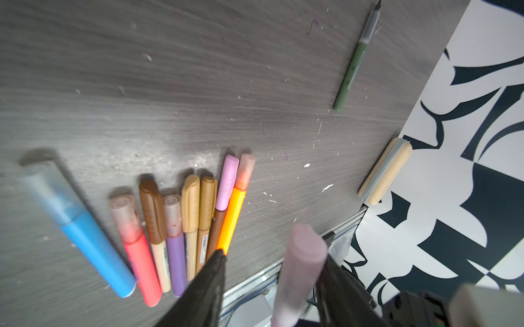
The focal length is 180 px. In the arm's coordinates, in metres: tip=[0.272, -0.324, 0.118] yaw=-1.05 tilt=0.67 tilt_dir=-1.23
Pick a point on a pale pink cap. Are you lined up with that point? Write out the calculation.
Pale pink cap: pixel (172, 200)
Going straight down, the gripper lands at: (194, 162)
Error right in the image: about -0.026 m
Error up in the image: about -0.022 m
Image right, in the arm's axes = (cos(yaw), sin(yaw)) = (cos(-1.05), sin(-1.05)) = (0.498, -0.867)
Image up, in the arm's axes = (-sin(yaw), cos(yaw)) = (0.867, 0.498)
Move = error right * image right + error up * image up = -0.026 * (0.498, -0.867) + (-0.022) * (0.867, 0.498) = (-0.032, 0.012) m
Target = tip + move = (0.272, -0.324) + (-0.032, 0.012) = (0.240, -0.312) m
Length of the move = sqrt((-0.032)^2 + 0.012^2) = 0.034 m
Lined up (within 0.02 m)? 0.034 >= 0.02, so no
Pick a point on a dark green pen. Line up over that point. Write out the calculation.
Dark green pen: pixel (361, 49)
Going straight down, the gripper lands at: (194, 162)
Error right in the image: about 0.212 m
Error up in the image: about 0.076 m
Image right, in the arm's axes = (cos(yaw), sin(yaw)) = (cos(-1.05), sin(-1.05)) = (0.498, -0.867)
Image up, in the arm's axes = (-sin(yaw), cos(yaw)) = (0.867, 0.498)
Move = error right * image right + error up * image up = 0.212 * (0.498, -0.867) + 0.076 * (0.867, 0.498) = (0.171, -0.146) m
Target = tip + move = (0.272, -0.324) + (0.171, -0.146) = (0.443, -0.470) m
Length of the move = sqrt(0.171^2 + (-0.146)^2) = 0.225 m
Lined up before the move (within 0.02 m)? 0.225 >= 0.02, so no
